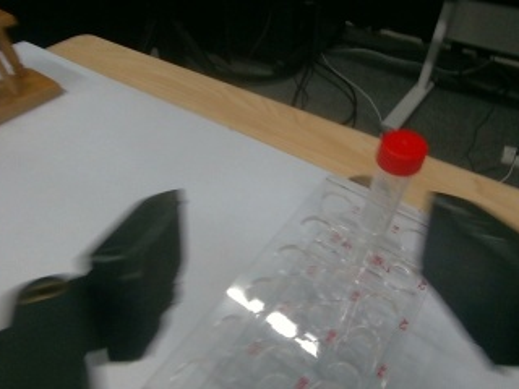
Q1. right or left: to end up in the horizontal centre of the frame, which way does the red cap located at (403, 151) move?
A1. Left.

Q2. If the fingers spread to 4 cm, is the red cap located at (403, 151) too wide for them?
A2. No.

